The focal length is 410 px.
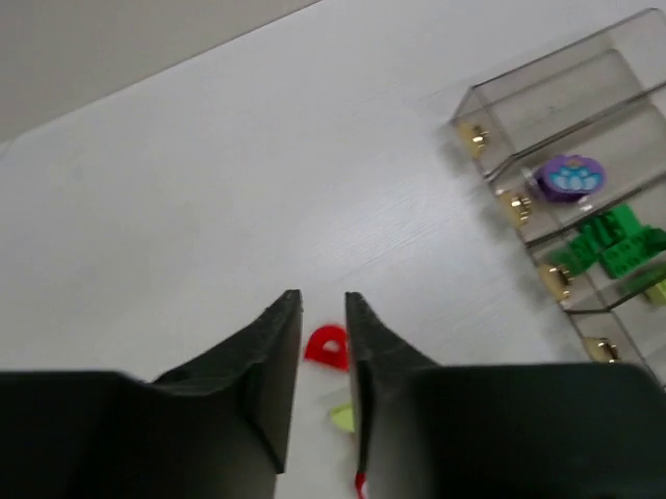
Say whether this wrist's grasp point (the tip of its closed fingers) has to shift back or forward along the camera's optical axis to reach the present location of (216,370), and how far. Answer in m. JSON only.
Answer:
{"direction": "back", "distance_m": 0.072}

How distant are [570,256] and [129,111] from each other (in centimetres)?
47.0

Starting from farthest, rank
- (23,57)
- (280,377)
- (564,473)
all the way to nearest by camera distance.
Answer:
(23,57) → (280,377) → (564,473)

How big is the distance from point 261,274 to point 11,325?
0.247 metres

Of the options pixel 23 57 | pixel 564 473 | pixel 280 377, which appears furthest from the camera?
pixel 23 57

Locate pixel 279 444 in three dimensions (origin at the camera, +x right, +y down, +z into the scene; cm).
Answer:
(-1.6, 5.2, 11.1)

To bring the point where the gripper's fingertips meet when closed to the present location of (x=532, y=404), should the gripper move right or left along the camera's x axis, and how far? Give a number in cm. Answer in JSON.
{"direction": "right", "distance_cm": 2.1}

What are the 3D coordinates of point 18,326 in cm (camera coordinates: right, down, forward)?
(-31.1, 7.0, 39.3)

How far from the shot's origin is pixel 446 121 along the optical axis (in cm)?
45.0

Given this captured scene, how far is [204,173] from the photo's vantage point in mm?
428

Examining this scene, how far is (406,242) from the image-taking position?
0.423 m

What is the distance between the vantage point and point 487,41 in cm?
47.0

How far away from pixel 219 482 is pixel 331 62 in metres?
0.466

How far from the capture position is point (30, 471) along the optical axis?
2.9 centimetres

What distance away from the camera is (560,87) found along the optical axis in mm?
461

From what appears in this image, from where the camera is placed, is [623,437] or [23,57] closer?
[623,437]

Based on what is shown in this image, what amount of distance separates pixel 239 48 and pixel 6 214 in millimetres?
302

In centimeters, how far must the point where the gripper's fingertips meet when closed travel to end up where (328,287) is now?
26.3

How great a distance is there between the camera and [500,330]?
411 millimetres

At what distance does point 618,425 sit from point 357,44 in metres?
0.501

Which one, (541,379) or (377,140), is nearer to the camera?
(541,379)

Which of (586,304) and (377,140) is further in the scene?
(377,140)

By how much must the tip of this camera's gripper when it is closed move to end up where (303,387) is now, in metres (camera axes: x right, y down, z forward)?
(-0.026, 0.112, 0.244)

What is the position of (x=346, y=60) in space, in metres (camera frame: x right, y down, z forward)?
(0.011, -0.220, 0.458)

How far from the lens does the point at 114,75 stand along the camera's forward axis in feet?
1.369

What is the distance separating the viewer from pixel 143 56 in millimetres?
415
